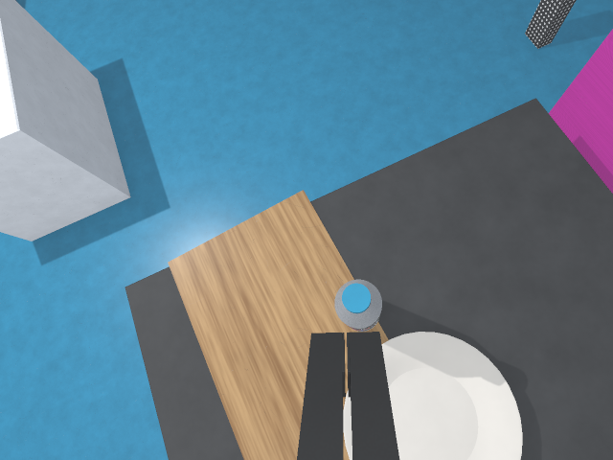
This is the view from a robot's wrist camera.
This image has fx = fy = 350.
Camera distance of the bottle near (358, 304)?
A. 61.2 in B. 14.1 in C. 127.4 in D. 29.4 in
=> B.
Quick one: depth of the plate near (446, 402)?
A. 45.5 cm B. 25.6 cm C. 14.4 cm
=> A.
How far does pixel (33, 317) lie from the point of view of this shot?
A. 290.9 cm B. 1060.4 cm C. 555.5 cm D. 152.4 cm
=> D.
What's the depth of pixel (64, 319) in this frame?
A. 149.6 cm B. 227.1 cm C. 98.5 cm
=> A.
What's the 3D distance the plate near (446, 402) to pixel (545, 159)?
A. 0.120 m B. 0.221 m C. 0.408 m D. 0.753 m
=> C.
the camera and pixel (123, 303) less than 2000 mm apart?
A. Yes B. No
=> A.
